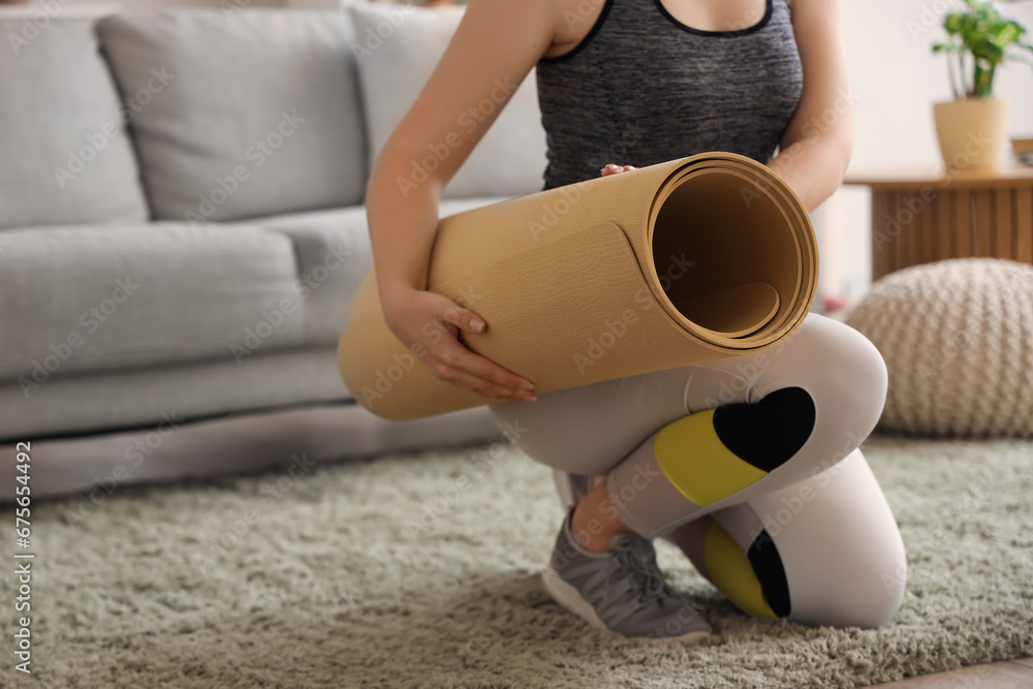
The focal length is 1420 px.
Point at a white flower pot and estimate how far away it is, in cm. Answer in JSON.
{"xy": [972, 132], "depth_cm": 288.2}
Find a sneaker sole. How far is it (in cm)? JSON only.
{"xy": [589, 613], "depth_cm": 176.0}
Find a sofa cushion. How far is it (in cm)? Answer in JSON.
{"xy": [242, 111], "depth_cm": 296.9}
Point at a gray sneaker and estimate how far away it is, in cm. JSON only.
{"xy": [620, 589], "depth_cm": 174.0}
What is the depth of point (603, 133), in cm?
167.7
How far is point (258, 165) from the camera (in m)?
2.984
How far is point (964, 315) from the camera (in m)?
2.527
